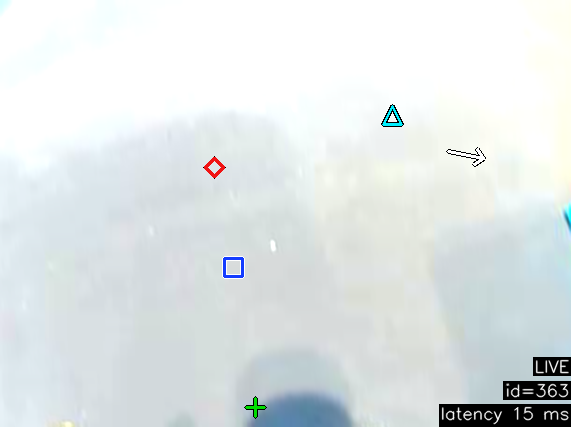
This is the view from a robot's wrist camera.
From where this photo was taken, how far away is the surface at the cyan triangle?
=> About 304mm
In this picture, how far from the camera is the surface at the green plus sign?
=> About 216mm
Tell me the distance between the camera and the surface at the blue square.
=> About 254mm
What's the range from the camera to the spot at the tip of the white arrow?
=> About 289mm
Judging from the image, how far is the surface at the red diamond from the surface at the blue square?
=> About 78mm
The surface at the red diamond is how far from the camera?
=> About 285mm
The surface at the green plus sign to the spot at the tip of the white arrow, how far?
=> About 253mm
